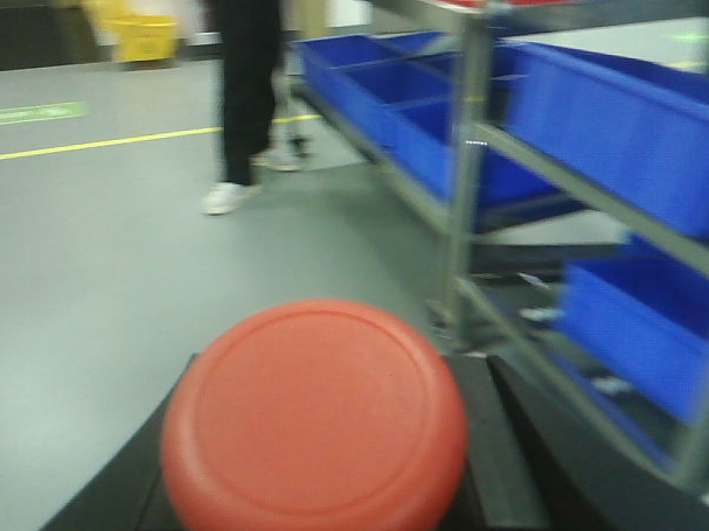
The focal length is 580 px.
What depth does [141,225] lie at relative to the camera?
210.0 centimetres

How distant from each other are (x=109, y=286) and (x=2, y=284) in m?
0.324

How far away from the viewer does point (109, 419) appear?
4.489ft

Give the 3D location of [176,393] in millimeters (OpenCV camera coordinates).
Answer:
(-25, 18, 82)

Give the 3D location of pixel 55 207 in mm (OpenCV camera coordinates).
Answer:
(-1152, -226, 2216)

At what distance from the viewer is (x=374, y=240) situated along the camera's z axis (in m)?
2.017

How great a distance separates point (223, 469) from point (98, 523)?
17 mm

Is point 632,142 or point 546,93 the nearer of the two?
point 632,142

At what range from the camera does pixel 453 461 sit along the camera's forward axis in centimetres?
7.6

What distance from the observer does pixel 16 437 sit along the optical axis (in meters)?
1.319

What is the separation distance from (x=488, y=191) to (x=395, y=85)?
916 millimetres

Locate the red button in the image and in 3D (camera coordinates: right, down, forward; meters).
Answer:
(314, 420), at (-0.005, 0.020, 0.076)

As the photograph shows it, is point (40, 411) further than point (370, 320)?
Yes

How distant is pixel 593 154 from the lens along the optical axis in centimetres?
99.9

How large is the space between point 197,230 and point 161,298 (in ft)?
1.282

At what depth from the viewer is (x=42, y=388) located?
1.441 m

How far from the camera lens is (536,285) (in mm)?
1632

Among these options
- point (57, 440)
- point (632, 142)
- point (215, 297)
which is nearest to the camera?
point (632, 142)
